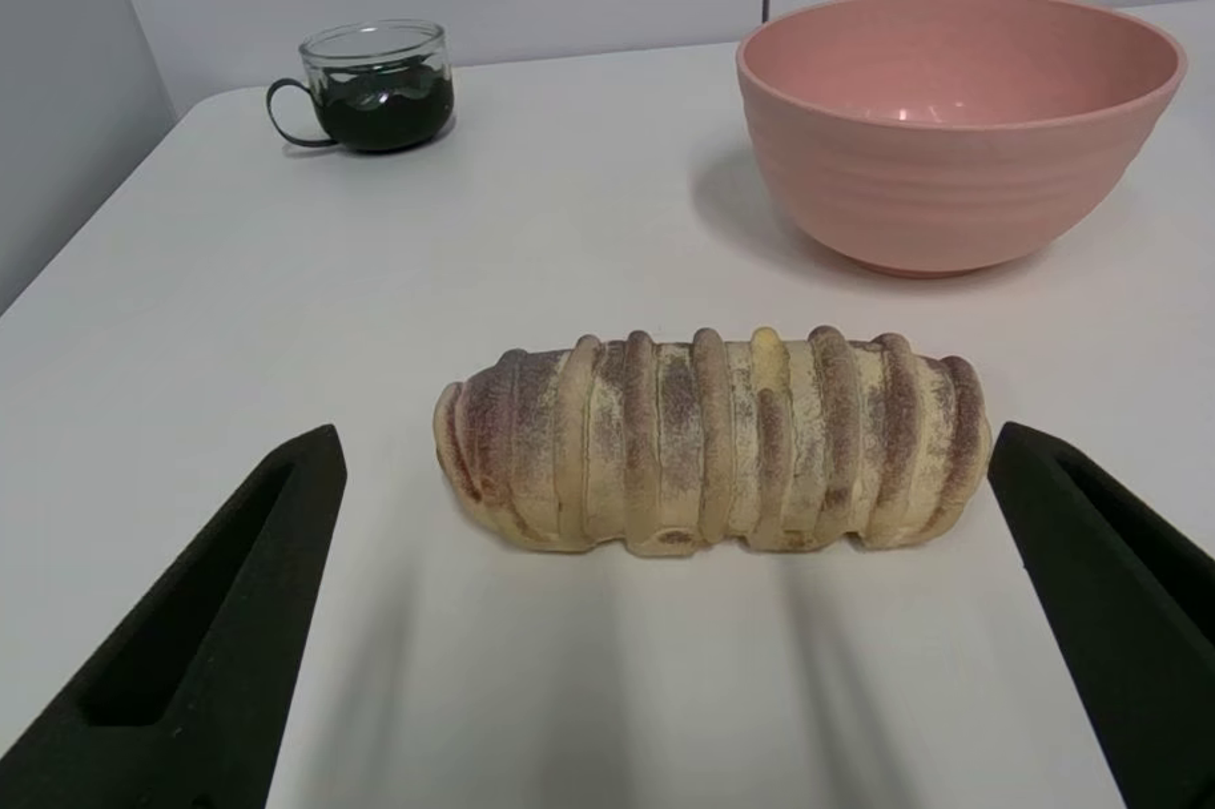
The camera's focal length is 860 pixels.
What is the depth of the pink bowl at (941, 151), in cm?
28.5
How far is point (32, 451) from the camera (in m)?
0.303
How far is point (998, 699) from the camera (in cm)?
20.0
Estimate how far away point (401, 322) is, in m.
0.351
